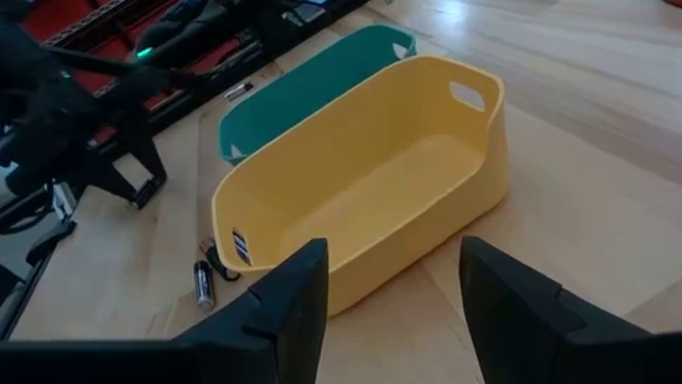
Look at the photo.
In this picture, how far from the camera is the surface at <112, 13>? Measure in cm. Estimated at 212.7 centimetres.
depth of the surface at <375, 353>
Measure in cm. Depth: 18.3 centimetres.
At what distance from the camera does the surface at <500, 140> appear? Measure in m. Estimated at 0.181 metres.
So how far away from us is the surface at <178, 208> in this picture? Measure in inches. Around 15.4 inches.
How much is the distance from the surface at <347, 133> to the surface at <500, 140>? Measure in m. I'd say 0.103 metres.
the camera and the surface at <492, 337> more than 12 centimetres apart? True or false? false
